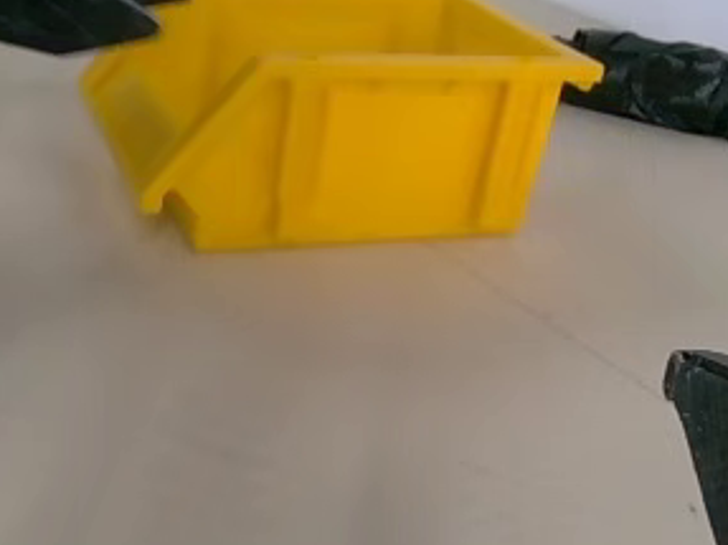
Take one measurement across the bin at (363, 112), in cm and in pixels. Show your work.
Real size ~ 19.1 cm
Edges: (95, 112), (554, 112)
Apparent size = 554 - 95 = 459 px
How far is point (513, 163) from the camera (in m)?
0.430
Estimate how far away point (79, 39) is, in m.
0.336
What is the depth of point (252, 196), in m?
0.396
